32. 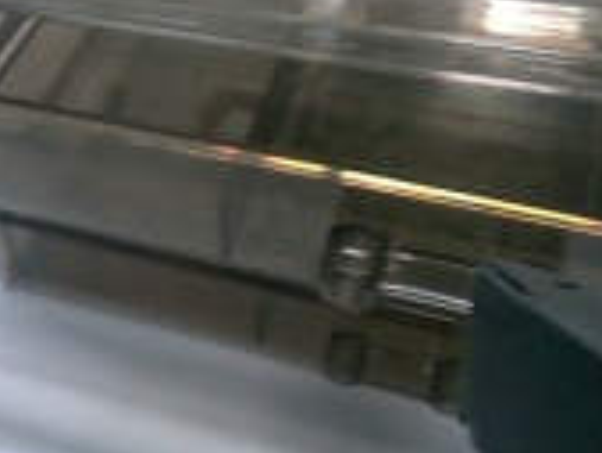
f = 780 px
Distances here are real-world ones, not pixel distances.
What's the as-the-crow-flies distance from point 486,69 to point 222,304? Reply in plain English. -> 3.7 inches
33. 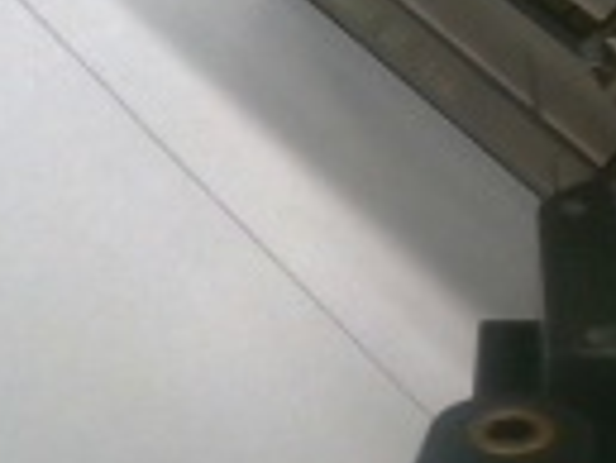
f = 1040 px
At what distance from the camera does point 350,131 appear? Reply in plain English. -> Approximately 8.0 inches.
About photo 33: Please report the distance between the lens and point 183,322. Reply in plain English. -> It's 7.8 inches away.
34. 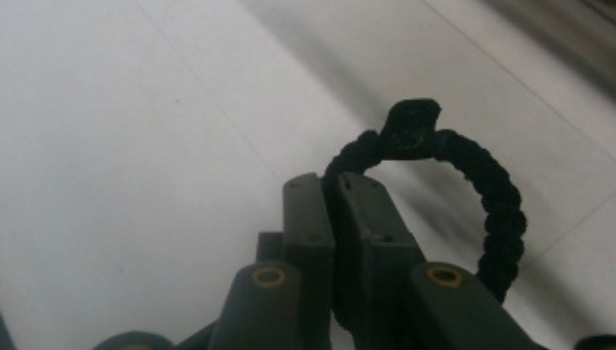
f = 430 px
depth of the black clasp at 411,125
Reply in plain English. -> Roughly 3.8 inches.
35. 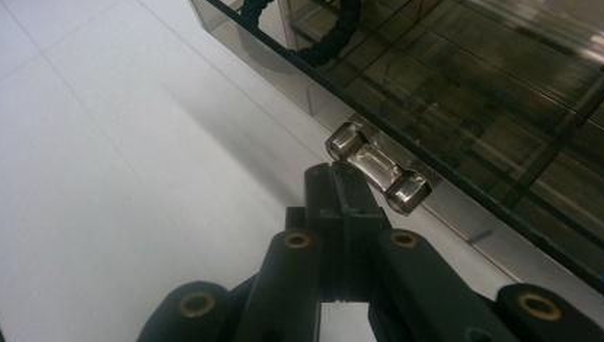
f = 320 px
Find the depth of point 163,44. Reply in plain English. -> It's 10.0 inches away.
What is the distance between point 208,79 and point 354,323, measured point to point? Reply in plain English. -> Close to 7.5 inches.
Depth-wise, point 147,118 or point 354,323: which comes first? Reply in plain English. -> Point 354,323, it seems.
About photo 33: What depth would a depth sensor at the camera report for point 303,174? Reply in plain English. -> 7.9 inches.
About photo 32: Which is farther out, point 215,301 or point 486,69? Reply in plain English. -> Point 215,301 lies farther out.
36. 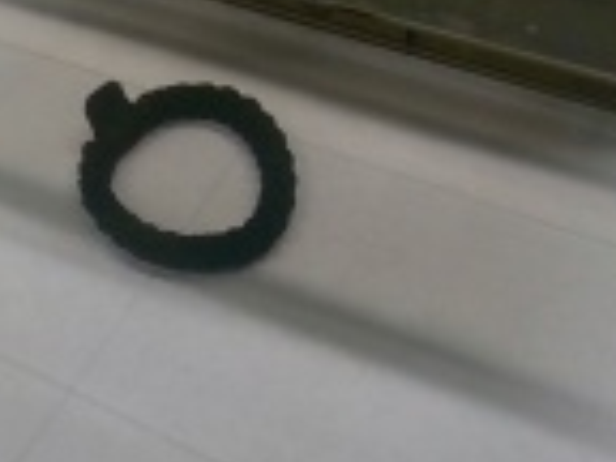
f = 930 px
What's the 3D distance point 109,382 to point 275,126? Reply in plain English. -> approx 3.3 inches
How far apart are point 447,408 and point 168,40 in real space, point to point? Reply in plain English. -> About 5.5 inches apart.
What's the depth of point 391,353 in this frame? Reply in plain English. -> 8.5 inches, roughly.
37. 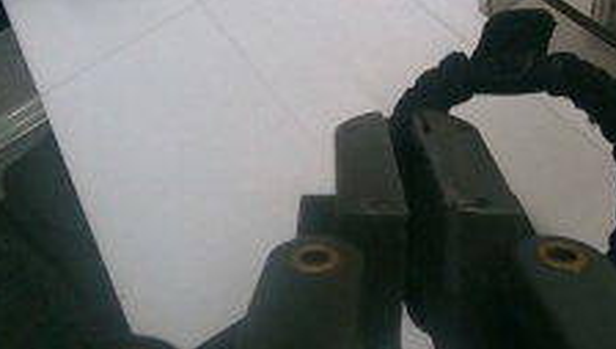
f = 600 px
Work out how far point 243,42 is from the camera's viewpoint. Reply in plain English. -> About 12.9 inches from the camera.
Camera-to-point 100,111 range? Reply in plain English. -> It's about 13.0 inches away.
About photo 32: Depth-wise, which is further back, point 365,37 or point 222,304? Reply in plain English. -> Farther: point 222,304
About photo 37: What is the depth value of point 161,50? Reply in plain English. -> 13.5 inches.
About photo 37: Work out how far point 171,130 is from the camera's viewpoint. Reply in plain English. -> Its depth is about 12.2 inches.
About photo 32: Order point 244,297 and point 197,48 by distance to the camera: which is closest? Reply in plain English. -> Point 197,48, it seems.
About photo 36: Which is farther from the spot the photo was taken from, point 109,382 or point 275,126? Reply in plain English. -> Probably point 275,126.
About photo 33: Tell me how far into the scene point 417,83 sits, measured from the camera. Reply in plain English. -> Point 417,83 sits about 7.7 inches away.
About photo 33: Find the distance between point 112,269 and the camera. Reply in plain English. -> It's roughly 8.1 inches from the lens.
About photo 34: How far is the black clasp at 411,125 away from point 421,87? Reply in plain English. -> Around 2.8 inches, point to point.
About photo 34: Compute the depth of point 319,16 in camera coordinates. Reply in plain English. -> It's roughly 7.0 inches from the lens.
